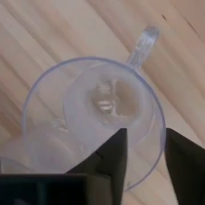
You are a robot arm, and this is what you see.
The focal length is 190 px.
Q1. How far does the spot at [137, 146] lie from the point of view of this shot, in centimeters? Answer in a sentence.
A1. The estimated depth of the spot at [137, 146] from the camera is 17.7 centimeters.

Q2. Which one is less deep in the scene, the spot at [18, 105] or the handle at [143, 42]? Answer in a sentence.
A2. Looking at the spot at [18, 105] and the handle at [143, 42], the camera sits closer to the handle at [143, 42].

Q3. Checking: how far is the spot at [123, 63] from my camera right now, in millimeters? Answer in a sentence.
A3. The spot at [123, 63] lies at roughly 166 millimeters from the camera.

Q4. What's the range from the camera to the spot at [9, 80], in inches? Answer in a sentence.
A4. The distance from the camera to the spot at [9, 80] is 7.6 inches.

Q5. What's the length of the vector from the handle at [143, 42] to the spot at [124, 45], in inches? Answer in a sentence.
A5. Measured in 3D, the distance from the handle at [143, 42] to the spot at [124, 45] is 0.7 inches.

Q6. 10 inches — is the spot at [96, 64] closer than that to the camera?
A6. Yes

